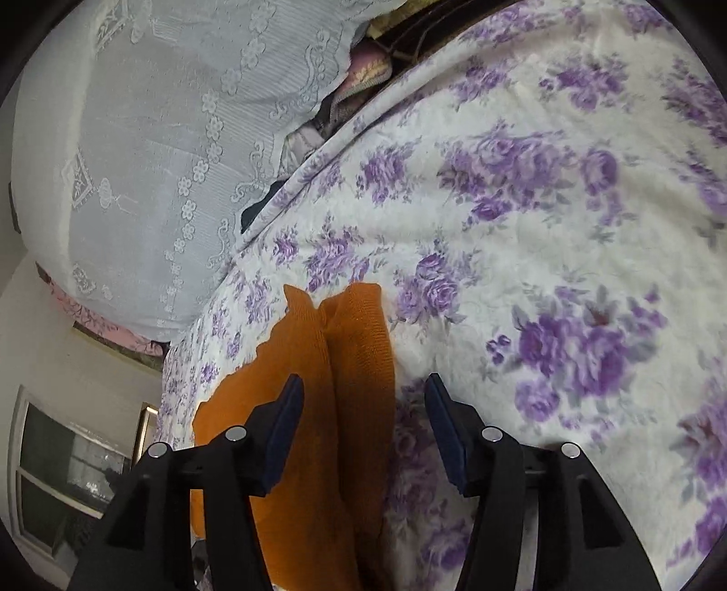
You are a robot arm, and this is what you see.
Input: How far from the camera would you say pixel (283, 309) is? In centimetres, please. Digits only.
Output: 27.0
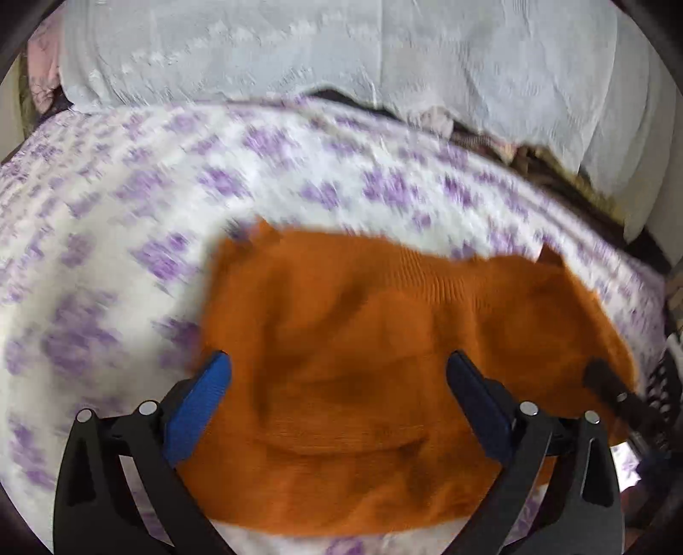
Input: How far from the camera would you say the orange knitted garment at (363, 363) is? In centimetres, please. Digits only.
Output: 13.3
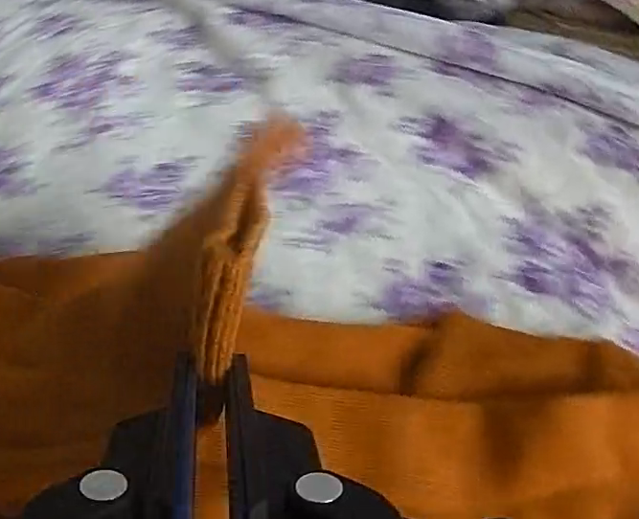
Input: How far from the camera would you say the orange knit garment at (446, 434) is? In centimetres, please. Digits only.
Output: 19.7
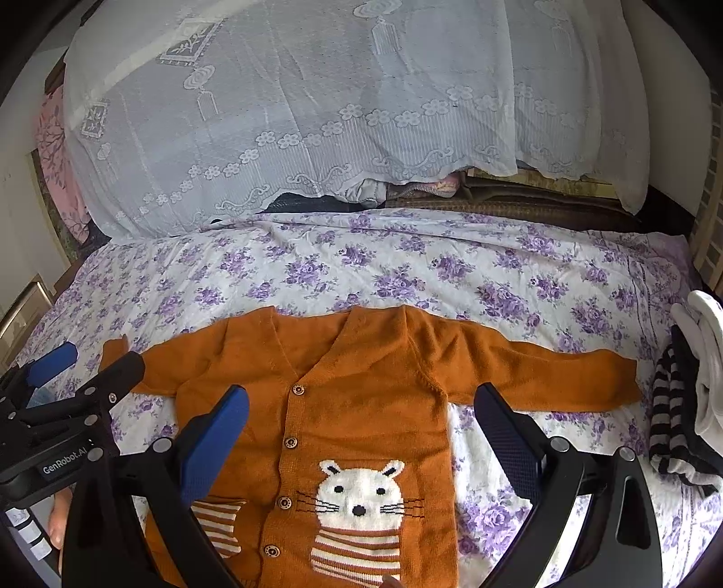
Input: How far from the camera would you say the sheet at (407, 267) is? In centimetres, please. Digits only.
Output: 41.1
